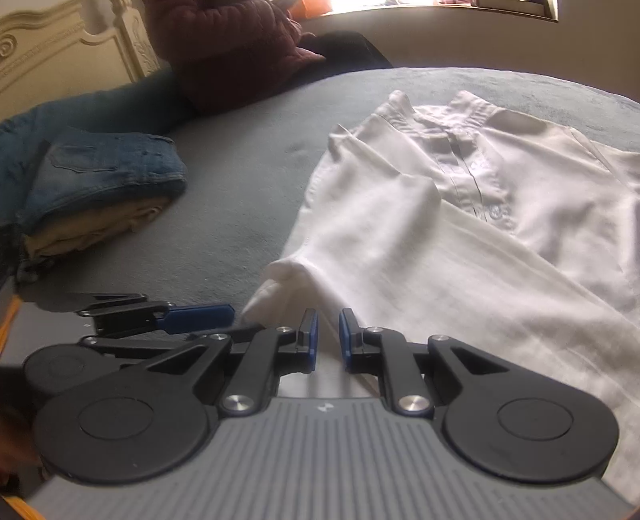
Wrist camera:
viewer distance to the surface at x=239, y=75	0.618m.
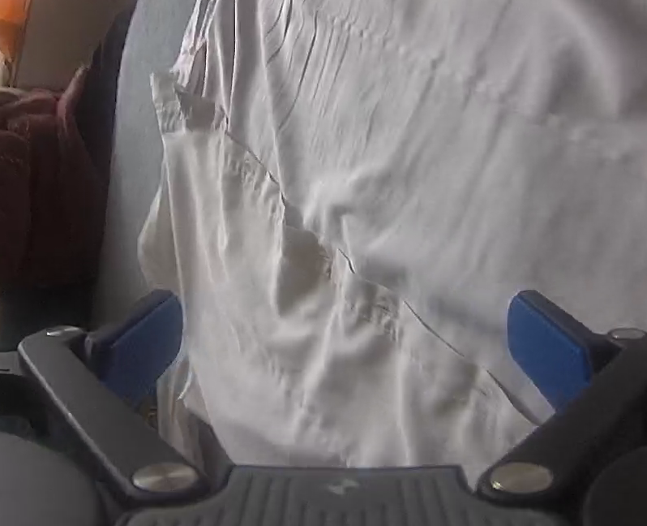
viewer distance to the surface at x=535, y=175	0.221m.
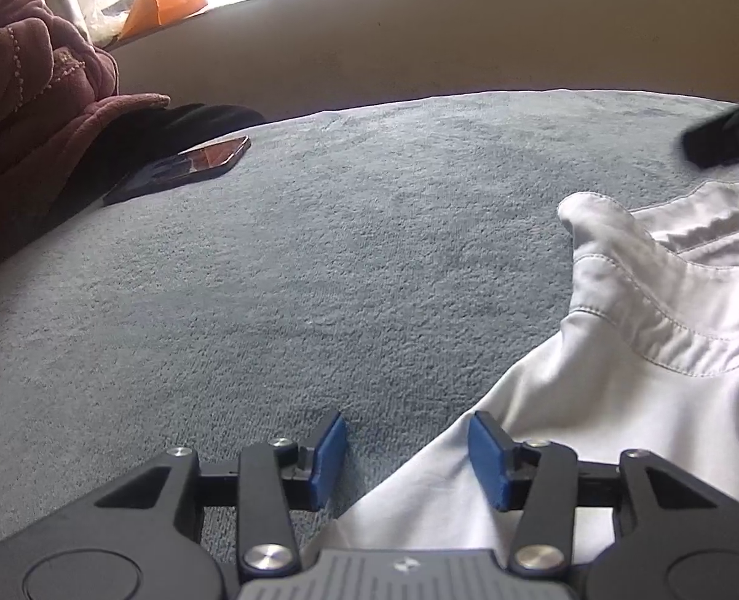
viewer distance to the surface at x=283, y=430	0.157m.
